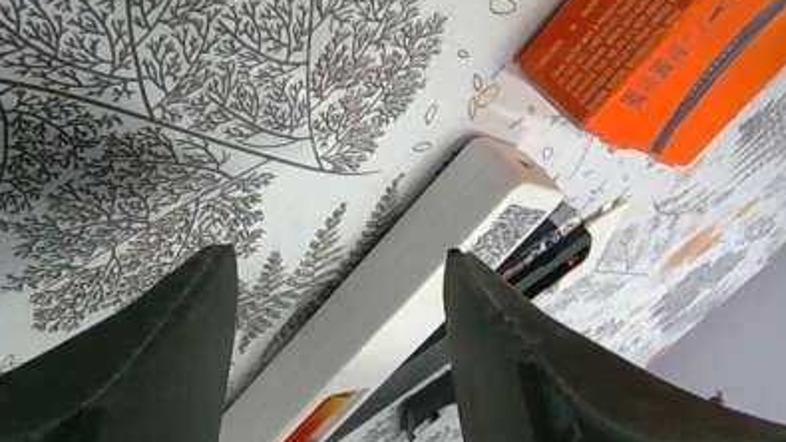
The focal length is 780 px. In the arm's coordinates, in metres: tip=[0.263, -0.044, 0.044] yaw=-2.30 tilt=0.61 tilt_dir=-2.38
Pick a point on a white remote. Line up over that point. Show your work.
White remote: pixel (393, 283)
Spot straight below the gripper: (258, 161)
Gap right in the picture ≈ 0.030 m
Gap up in the picture ≈ -0.063 m
Picture right, in the arm's axes = (cos(yaw), sin(yaw)) = (cos(-2.30), sin(-2.30)) = (-0.666, -0.746)
Picture up, in the arm's axes = (-sin(yaw), cos(yaw)) = (0.746, -0.666)
Move = gap right × picture right + gap up × picture up = 0.030 × (-0.666, -0.746) + (-0.063) × (0.746, -0.666) = (-0.067, 0.020) m
Target = tip + move = (0.263, -0.044) + (-0.067, 0.020) = (0.196, -0.024) m
Length of the move = √((-0.067)² + 0.020²) = 0.070 m
Already lined up (within 0.02 m)? 0.070 ≥ 0.02, so no
